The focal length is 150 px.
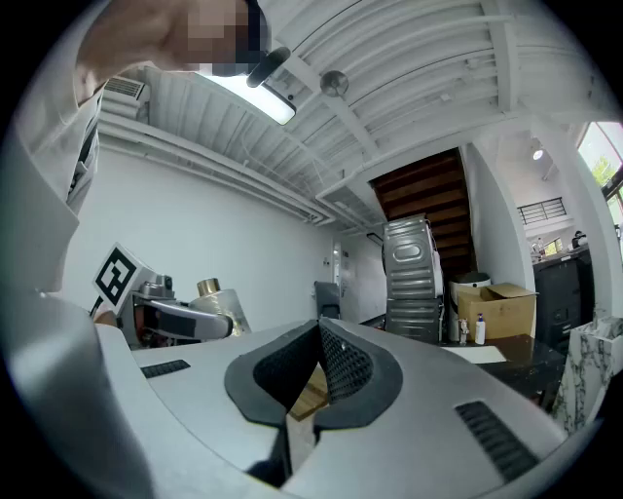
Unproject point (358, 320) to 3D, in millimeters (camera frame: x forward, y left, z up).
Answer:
(3288, -1023, -1741)

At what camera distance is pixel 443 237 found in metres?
2.02

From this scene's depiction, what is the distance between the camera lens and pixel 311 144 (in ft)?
5.11

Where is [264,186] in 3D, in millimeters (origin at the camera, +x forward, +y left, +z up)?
(1847, 710, 840)

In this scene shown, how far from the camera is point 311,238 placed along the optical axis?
9.092 feet

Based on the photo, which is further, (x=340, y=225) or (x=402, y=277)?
(x=340, y=225)

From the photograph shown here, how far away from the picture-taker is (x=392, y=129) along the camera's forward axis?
4.052ft

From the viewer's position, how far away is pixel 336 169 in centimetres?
192.4

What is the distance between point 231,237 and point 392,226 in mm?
1937

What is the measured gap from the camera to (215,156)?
1.28 metres

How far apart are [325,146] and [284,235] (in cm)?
142.8

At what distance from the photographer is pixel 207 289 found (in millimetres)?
164

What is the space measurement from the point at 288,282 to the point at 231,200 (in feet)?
4.78

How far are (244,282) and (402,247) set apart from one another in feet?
6.16

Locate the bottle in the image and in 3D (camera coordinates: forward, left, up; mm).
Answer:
[215, 306], at (156, 126, -73)

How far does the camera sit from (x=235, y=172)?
156.5cm

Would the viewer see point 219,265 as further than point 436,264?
Yes

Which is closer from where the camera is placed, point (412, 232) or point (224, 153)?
point (412, 232)
